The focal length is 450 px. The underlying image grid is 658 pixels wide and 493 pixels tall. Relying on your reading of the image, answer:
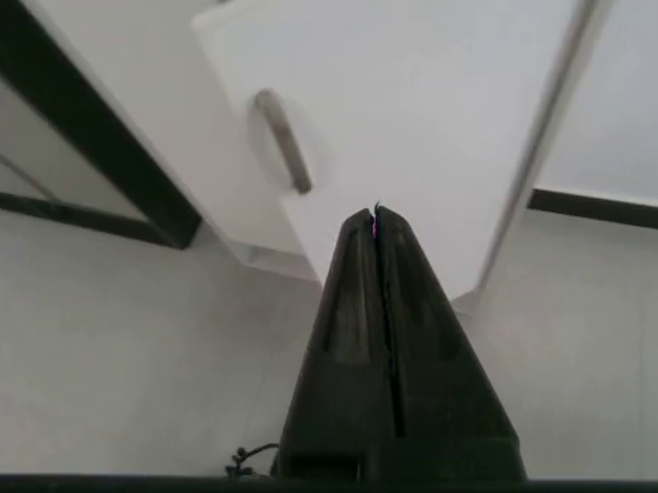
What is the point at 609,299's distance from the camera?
991 millimetres

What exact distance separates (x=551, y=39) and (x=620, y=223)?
872 millimetres

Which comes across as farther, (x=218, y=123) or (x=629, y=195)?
(x=629, y=195)

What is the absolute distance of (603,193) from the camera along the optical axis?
100.7 centimetres

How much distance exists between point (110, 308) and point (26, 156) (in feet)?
1.398

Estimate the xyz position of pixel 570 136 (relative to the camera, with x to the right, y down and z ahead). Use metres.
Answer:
(0.477, -0.219, 0.875)

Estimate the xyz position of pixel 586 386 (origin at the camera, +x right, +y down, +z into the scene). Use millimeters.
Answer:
(537, 294, 928)

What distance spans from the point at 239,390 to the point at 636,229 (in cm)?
100.3

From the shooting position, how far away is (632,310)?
97.3cm

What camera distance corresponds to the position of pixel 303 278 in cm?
112.0

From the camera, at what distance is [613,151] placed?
0.880 meters

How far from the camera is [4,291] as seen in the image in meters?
1.256

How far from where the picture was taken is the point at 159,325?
1140mm

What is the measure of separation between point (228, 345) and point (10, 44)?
71.6 cm

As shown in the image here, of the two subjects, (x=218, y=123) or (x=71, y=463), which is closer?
(x=218, y=123)

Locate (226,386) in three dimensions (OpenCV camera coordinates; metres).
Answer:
(-0.237, 0.324, 1.049)

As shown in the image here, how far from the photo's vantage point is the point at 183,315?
1.140m

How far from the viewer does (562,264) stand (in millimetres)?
1039

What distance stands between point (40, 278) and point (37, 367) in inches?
9.80

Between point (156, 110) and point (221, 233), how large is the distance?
1.235ft
